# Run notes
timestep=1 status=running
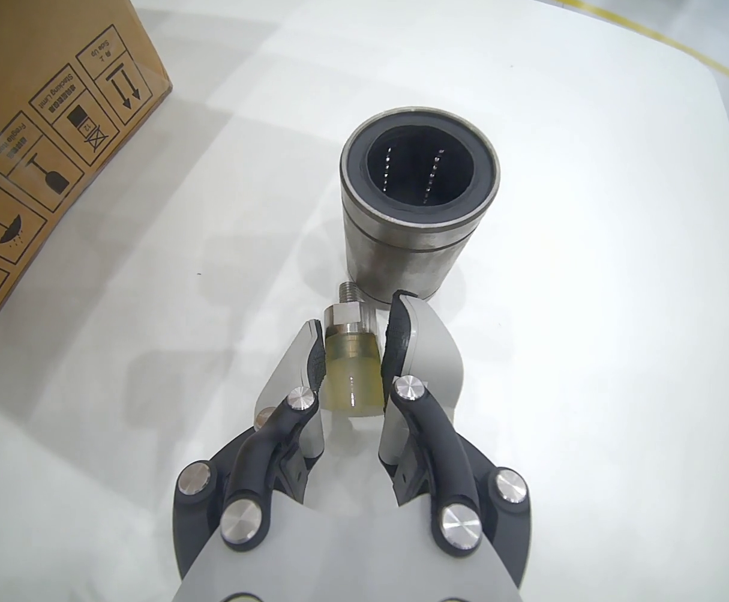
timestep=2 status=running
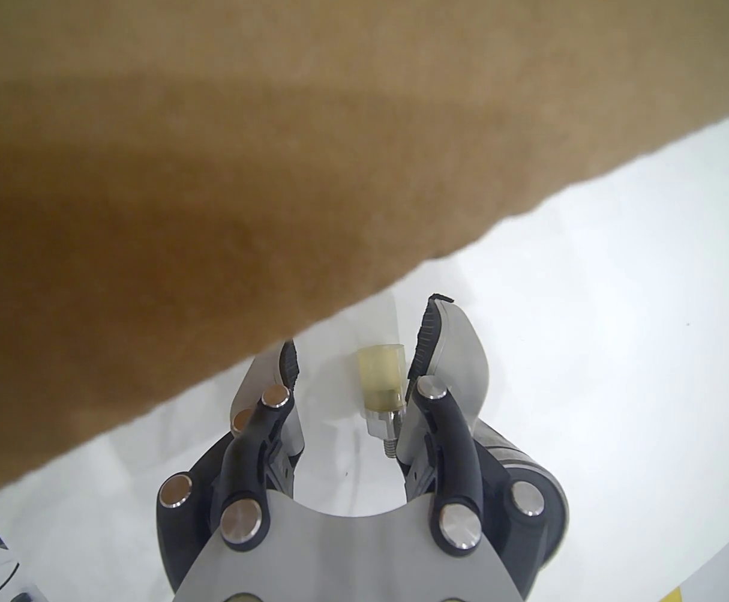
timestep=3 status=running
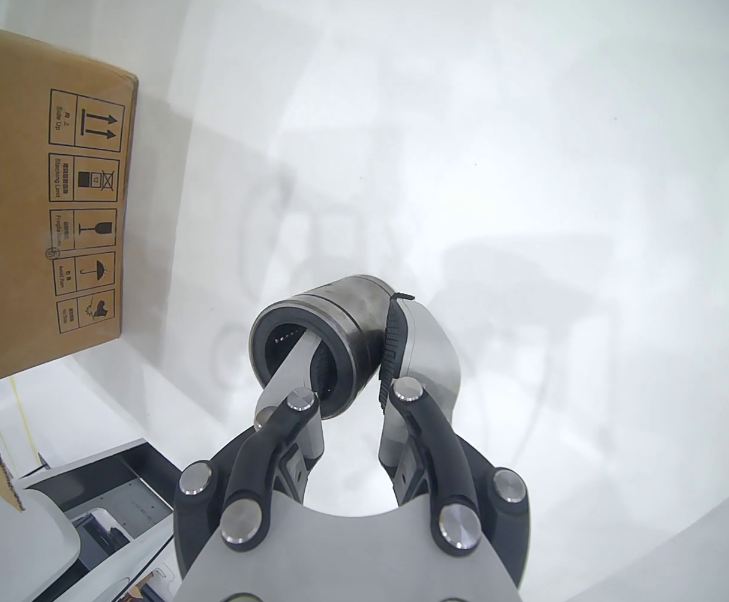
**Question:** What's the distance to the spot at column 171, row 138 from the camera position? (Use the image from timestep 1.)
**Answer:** 19.1 centimetres

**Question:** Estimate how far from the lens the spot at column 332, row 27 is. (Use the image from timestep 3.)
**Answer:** 14.1 centimetres

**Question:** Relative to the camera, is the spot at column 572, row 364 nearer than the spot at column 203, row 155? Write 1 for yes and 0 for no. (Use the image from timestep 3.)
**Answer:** 1

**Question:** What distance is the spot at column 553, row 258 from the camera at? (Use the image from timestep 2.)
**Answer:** 17.5 centimetres

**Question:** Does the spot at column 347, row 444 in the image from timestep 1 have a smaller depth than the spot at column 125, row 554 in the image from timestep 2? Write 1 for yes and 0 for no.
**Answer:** 1

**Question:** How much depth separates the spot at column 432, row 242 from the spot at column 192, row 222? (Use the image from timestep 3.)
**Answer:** 5.6 centimetres

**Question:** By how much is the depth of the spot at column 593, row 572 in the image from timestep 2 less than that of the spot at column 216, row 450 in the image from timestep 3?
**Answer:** 9.4 centimetres

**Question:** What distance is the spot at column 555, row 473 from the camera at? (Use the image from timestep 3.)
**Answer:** 16.0 centimetres

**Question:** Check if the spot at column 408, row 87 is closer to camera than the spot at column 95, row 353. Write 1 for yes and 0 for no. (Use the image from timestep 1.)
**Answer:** 0

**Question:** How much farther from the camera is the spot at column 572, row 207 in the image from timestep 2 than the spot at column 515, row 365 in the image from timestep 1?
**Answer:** 3.2 centimetres

